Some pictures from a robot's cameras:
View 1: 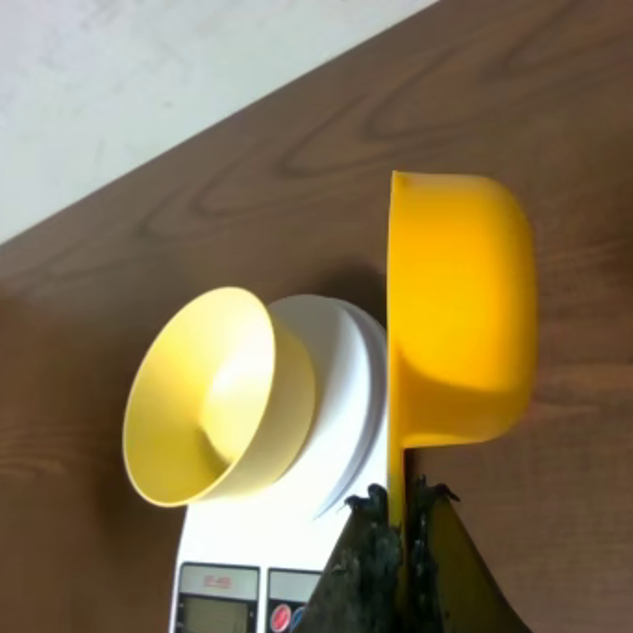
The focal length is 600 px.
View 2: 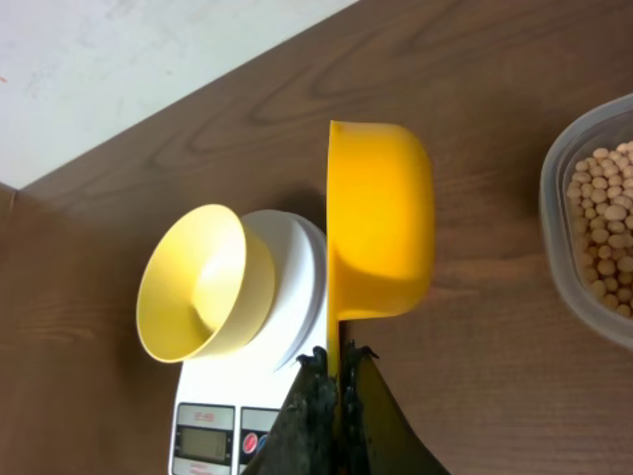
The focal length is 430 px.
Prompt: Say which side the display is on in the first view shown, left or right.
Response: Left.

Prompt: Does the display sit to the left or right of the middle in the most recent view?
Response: Left.

